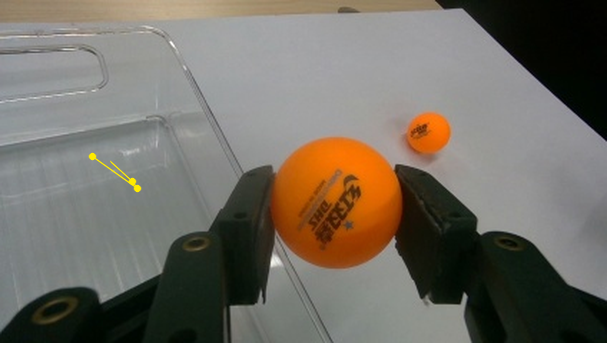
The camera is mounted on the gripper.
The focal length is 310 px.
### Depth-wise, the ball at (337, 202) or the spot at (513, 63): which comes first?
Closer: the ball at (337, 202)

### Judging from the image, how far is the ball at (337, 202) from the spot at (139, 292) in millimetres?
My estimate is 45 millimetres.

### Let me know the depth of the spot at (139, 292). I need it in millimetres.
Roughly 62 millimetres from the viewpoint.

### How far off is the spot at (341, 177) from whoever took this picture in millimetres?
Roughly 71 millimetres from the viewpoint.

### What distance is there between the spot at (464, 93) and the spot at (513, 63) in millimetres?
Roughly 182 millimetres.

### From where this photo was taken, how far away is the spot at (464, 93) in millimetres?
Roughly 406 millimetres.

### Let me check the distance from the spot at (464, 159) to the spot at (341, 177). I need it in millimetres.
approx 311 millimetres

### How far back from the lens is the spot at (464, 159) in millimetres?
About 333 millimetres.

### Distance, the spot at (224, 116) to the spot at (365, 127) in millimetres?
Best guess: 138 millimetres.

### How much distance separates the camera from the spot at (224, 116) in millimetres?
Somewhere near 257 millimetres.

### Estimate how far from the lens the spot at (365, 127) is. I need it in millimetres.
308 millimetres from the camera.

